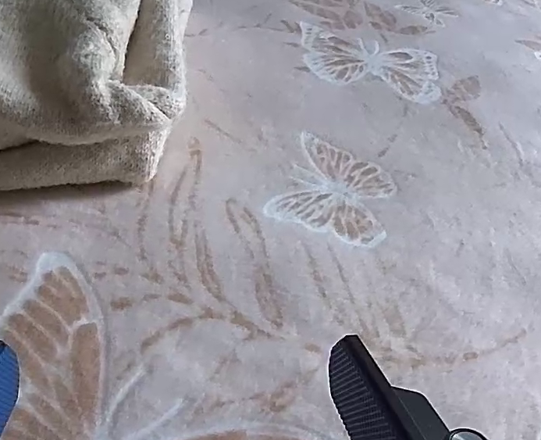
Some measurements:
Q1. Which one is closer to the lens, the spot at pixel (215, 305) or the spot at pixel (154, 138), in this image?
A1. The spot at pixel (215, 305)

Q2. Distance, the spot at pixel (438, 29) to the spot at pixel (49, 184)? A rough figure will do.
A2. Around 37 centimetres

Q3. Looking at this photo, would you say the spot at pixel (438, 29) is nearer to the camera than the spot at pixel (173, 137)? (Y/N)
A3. N

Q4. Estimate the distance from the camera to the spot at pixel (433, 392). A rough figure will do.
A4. Around 18 centimetres

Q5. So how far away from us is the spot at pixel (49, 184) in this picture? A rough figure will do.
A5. Around 22 centimetres

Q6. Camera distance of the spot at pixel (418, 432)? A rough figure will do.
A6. Around 8 centimetres

